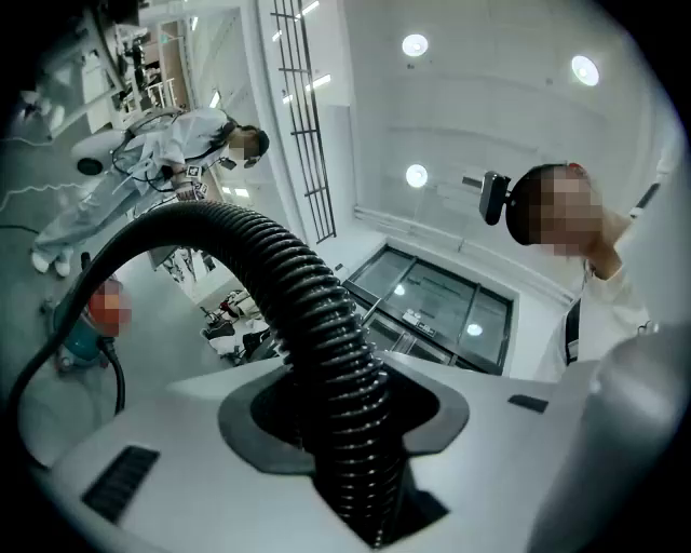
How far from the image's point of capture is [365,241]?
14.154 ft

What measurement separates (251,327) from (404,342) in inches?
102.81

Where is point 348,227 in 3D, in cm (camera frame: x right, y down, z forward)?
(15.2, -141.5, 491.3)

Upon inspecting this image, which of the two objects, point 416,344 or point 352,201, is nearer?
point 416,344

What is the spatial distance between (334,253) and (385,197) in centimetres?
242.2

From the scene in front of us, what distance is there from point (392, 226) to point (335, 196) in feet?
5.80

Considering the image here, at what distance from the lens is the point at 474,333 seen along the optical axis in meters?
2.59

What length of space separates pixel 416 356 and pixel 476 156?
431.8 cm

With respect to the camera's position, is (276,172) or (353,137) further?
(353,137)

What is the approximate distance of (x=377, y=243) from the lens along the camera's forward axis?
4.20 meters

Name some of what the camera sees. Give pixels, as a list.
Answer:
- ceiling lights (417, 46)
- black ribbed hose (314, 293)

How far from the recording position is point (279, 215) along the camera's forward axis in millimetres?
3361

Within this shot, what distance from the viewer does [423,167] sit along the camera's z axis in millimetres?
3009

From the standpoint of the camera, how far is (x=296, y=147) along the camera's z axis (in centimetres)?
264.1

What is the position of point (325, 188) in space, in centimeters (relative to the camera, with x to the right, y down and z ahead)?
(-42.4, -203.4, 364.7)

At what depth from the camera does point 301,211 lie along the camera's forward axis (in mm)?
3197

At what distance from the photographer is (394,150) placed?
12.183 ft
